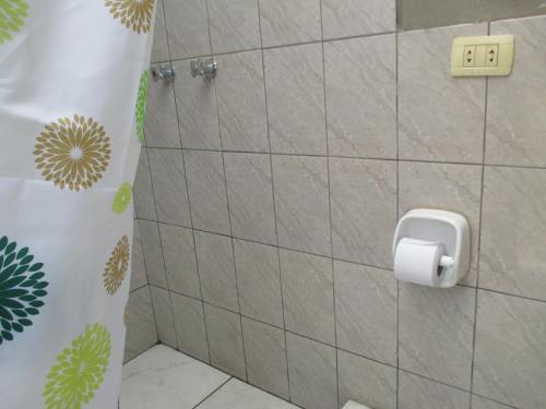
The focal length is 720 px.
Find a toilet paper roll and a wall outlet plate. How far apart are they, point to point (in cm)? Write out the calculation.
Toilet paper roll: pixel (418, 262), depth ≈ 145.4 cm
Wall outlet plate: pixel (482, 56), depth ≈ 137.5 cm
Gap in the image plane ≈ 41.4 cm
Depth gap = 145.4 - 137.5 = 7.9 cm
Distance = √(gap in the image plane² + depth gap²) = √(41.4² + 7.9²) = 42.1 cm
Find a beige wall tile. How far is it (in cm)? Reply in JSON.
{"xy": [438, 98], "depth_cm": 145.2}
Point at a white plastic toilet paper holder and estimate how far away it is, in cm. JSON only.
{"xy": [439, 233], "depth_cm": 150.4}
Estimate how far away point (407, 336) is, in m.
1.643
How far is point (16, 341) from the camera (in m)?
1.062
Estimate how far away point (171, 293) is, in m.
2.205
